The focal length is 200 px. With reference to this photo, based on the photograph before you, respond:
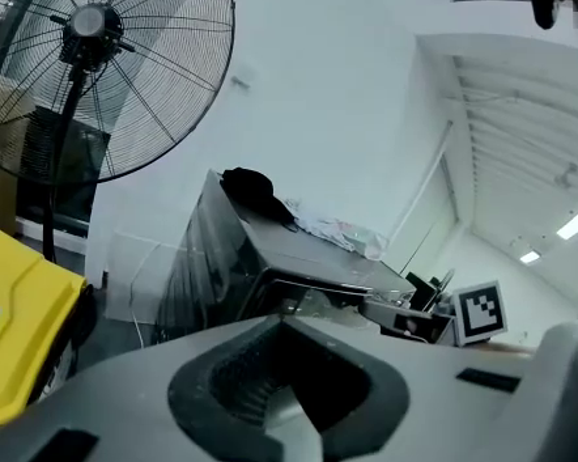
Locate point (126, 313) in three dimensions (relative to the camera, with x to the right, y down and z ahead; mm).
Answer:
(-744, 396, 719)

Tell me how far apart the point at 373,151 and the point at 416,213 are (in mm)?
1565

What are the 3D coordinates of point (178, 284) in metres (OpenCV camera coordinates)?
(-0.323, 0.163, 0.527)

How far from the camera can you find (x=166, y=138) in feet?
1.632

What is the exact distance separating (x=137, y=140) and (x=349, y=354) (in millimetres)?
743

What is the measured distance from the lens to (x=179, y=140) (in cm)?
51.2

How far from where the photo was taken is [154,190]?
29.21 inches

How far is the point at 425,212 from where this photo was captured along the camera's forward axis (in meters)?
2.505

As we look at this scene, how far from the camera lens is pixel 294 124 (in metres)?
0.908

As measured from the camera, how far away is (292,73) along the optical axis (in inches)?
30.38

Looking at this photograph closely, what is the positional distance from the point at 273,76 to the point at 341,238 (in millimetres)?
778

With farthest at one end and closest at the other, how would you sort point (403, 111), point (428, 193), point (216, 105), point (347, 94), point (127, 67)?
1. point (428, 193)
2. point (403, 111)
3. point (347, 94)
4. point (216, 105)
5. point (127, 67)

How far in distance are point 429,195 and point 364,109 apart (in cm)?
194.8

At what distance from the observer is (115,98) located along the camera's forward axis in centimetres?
41.8

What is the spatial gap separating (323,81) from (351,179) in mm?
642

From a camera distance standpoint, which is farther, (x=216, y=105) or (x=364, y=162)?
(x=364, y=162)

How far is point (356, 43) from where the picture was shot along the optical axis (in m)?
0.816

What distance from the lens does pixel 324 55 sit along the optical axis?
30.92 inches

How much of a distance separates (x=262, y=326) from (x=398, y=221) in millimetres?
2144

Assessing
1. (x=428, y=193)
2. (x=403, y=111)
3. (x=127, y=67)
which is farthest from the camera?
(x=428, y=193)

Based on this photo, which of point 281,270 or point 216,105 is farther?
point 216,105

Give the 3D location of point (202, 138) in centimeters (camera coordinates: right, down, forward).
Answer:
(-37.2, -39.7, 74.4)

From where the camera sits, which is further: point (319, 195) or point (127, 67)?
point (319, 195)
